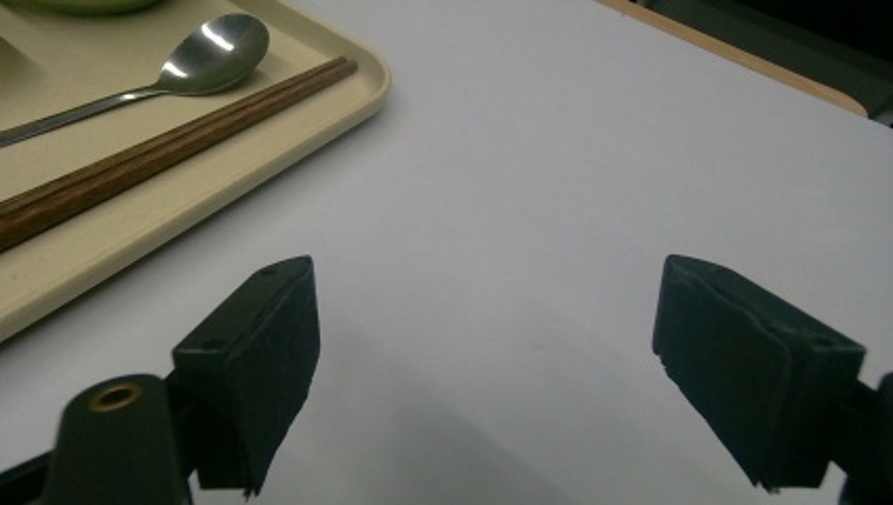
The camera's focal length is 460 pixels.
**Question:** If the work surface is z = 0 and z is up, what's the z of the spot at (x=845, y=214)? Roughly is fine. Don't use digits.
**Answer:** zero centimetres

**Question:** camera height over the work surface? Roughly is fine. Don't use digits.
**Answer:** thirteen centimetres

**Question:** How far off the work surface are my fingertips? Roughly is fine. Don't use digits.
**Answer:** four centimetres

